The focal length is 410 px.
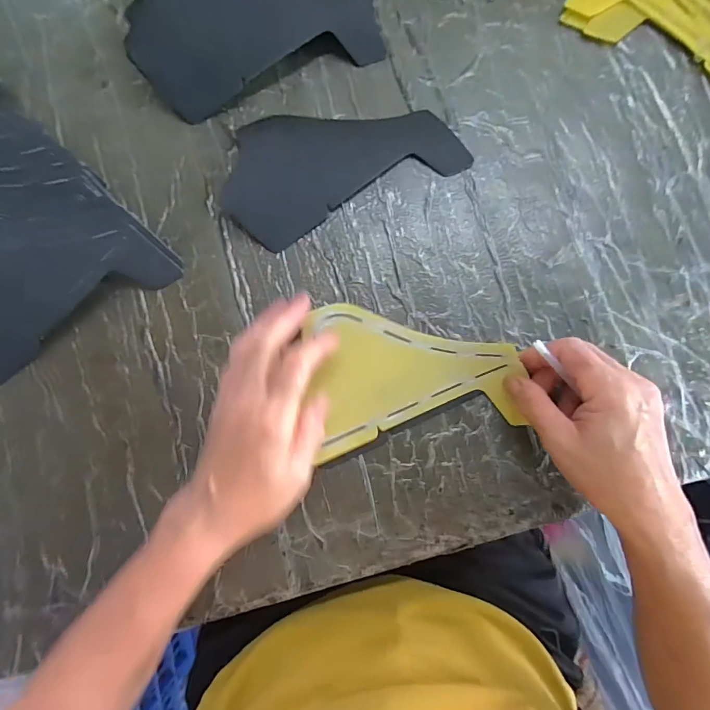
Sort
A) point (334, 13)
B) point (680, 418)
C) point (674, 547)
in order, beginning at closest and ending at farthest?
1. point (674, 547)
2. point (680, 418)
3. point (334, 13)

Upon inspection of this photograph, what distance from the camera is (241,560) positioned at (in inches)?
12.02

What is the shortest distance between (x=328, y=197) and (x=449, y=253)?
10.9 centimetres

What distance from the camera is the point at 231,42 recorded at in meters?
0.323

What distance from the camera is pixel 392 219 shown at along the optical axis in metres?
0.331

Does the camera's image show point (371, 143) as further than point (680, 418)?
Yes

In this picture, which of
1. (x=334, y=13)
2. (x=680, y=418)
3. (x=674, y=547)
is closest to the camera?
(x=674, y=547)

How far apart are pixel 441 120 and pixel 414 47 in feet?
0.232

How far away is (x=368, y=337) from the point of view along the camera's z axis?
310mm

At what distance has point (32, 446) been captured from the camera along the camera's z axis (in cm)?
32.4

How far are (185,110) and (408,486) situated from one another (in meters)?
0.354

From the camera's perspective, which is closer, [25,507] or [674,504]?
[674,504]

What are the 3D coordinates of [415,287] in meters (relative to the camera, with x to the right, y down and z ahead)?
(0.048, -0.053, 0.325)

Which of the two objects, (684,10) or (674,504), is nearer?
(674,504)

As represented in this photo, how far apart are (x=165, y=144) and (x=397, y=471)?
330mm

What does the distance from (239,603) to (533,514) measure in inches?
8.82

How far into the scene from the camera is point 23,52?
14.17 inches

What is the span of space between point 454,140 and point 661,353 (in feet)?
0.751

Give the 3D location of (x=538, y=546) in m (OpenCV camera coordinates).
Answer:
(0.180, 0.187, 0.401)

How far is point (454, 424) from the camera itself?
0.310m

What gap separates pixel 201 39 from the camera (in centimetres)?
31.8

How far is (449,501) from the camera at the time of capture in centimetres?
30.1

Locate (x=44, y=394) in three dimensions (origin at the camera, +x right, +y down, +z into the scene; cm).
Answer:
(-24.7, 3.1, 32.6)
